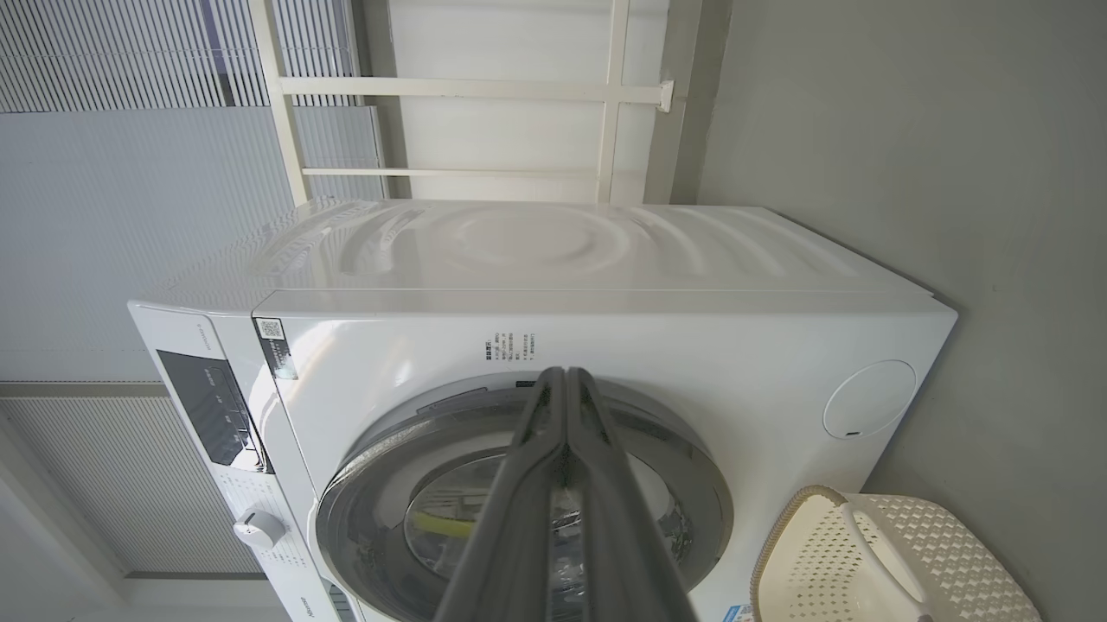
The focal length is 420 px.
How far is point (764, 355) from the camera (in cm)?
38.6
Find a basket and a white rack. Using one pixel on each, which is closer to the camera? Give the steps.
Basket: at (931, 575), depth ≈ 32.4 cm
White rack: at (612, 93), depth ≈ 100.3 cm
Compare the depths: 32.4 < 100.3
Answer: basket
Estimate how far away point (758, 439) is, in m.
0.434
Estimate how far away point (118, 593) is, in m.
1.733
